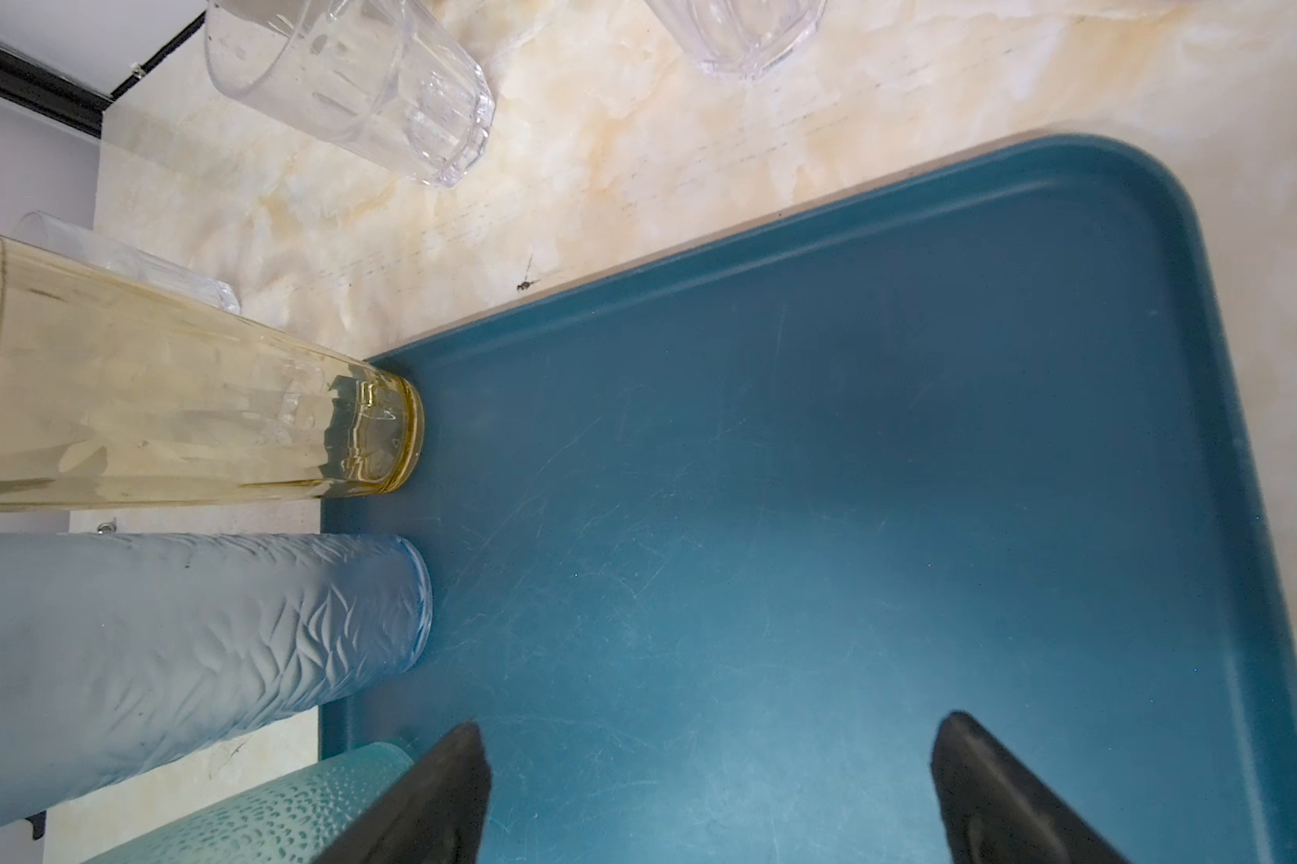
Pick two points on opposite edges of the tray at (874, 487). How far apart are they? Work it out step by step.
True size ~ 39.8 cm
Edge pixels: (323, 718), (1265, 523)
Apparent size = sqrt((1265 - 323)**2 + (718 - 523)**2) = 962 px
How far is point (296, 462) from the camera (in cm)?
22.5
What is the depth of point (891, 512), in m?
0.177
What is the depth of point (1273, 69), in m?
0.147
